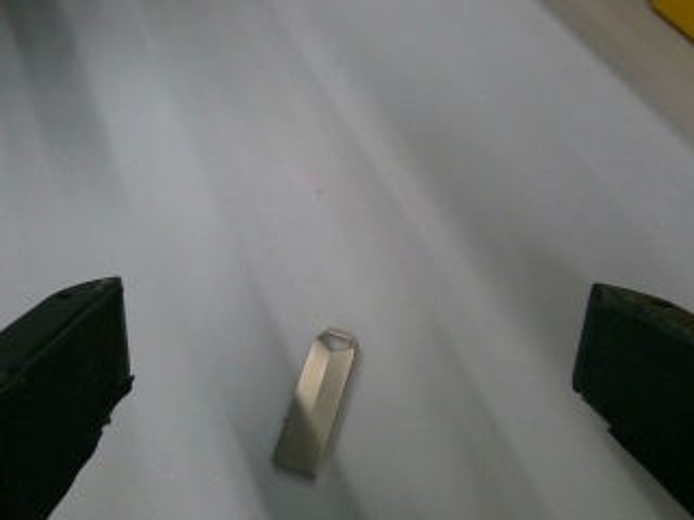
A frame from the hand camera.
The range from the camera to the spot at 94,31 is 19.4 cm.
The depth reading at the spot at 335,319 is 14.0 cm.
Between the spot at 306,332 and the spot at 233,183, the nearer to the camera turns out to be the spot at 306,332.
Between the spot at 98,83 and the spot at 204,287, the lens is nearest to the spot at 204,287.
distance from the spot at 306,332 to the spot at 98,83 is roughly 13.5 cm
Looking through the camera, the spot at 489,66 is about 18.2 cm away.
